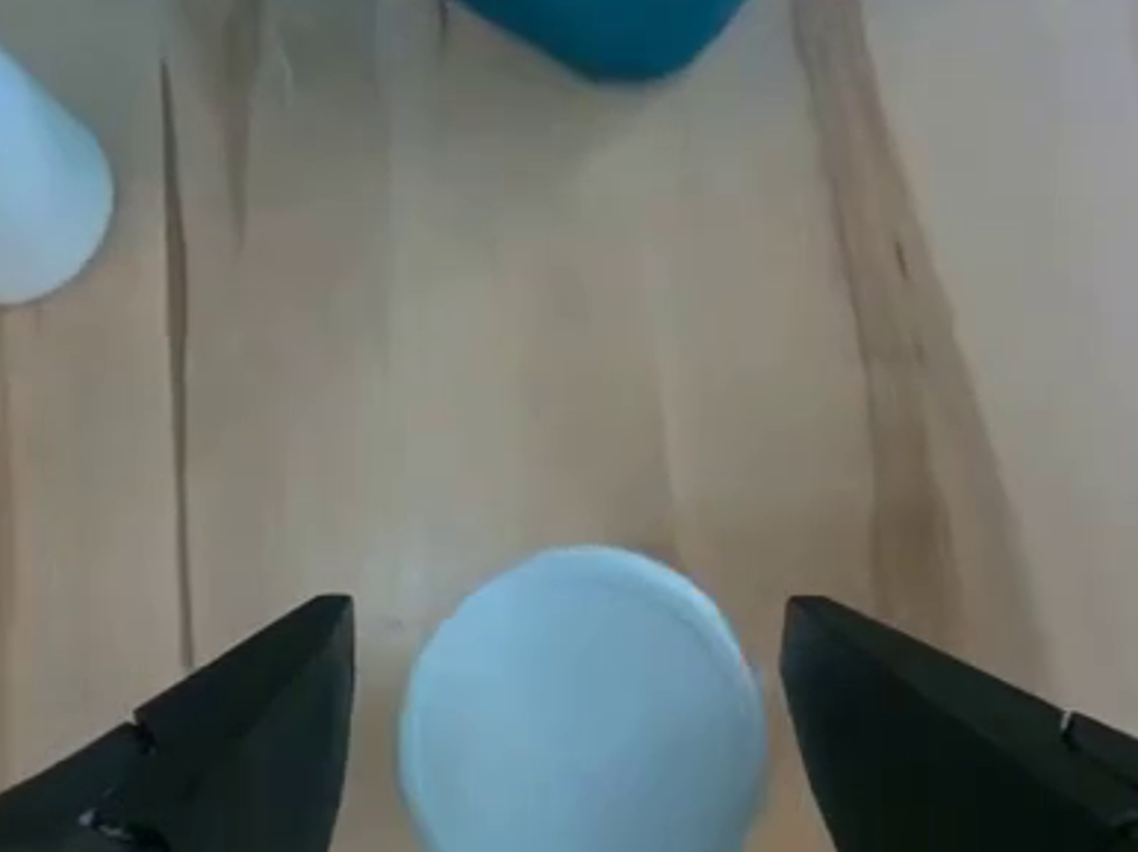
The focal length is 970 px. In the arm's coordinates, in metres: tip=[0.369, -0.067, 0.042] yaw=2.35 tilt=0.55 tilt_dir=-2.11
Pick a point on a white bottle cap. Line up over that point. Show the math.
White bottle cap: pixel (585, 711)
Where the gripper would land: (591, 647)
Error right in the picture ≈ 0.000 m
Error up in the picture ≈ -0.006 m
Picture right, in the arm's axes = (cos(yaw), sin(yaw)) = (cos(2.35), sin(2.35)) = (-0.703, 0.711)
Picture up, in the arm's axes = (-sin(yaw), cos(yaw)) = (-0.711, -0.703)
Move = error right · picture right + error up · picture up = 0.000 · (-0.703, 0.711) + (-0.006) · (-0.711, -0.703) = (0.004, 0.004) m
Target = tip + move = (0.369, -0.067) + (0.004, 0.004) = (0.373, -0.063) m
Length of the move = √(0.004² + 0.004²) = 0.006 m
Lined up to begin with (within 0.02 m)? 0.006 < 0.02, so yes
